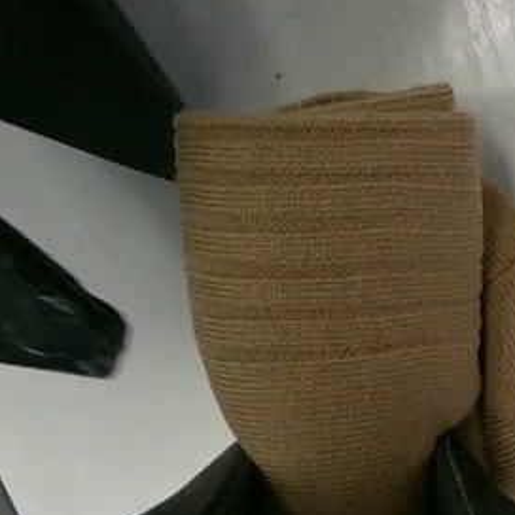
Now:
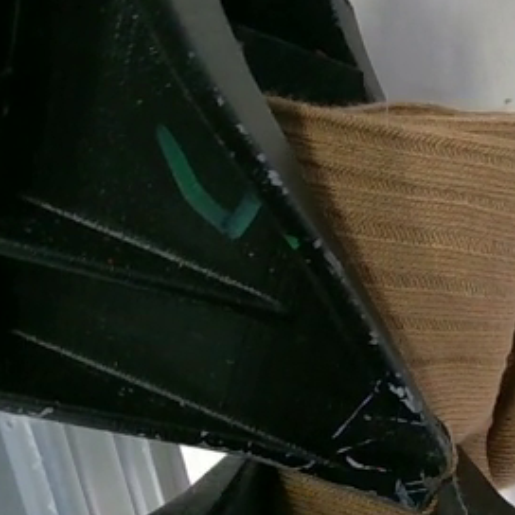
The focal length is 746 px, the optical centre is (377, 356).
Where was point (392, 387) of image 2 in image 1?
moved
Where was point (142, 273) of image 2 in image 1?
moved
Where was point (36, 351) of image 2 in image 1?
moved
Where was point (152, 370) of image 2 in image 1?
moved
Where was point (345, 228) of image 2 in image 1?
moved
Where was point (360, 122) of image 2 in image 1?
moved
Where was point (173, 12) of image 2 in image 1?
moved
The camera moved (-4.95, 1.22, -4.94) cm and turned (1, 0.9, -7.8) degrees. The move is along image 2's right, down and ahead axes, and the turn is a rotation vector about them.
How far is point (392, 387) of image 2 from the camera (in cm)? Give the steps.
Same point in image 1: it moved, so can't triangulate
Depth by eye ≈ 10.5 cm
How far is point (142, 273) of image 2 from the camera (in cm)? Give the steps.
Same point in image 1: it moved, so can't triangulate
Depth by eye ≈ 9.8 cm
